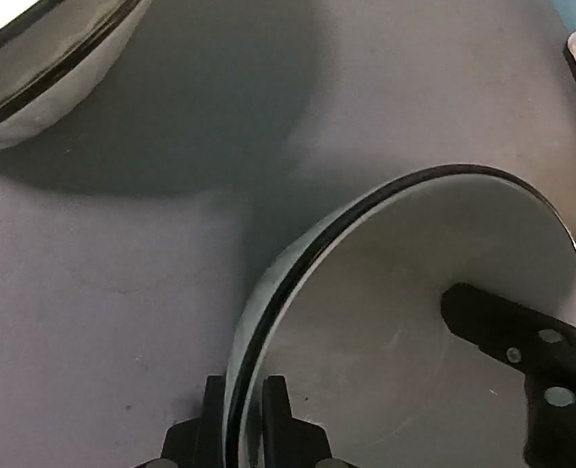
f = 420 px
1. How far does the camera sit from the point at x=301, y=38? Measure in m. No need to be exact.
0.13
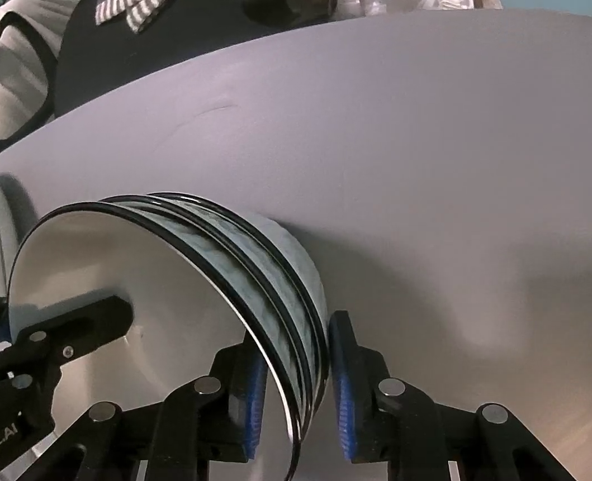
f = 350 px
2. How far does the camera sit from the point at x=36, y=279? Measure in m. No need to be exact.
0.09
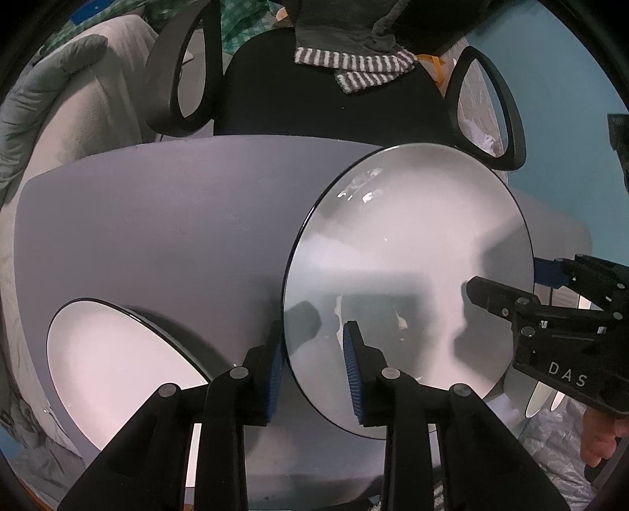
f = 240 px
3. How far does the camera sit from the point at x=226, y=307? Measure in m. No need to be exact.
0.14
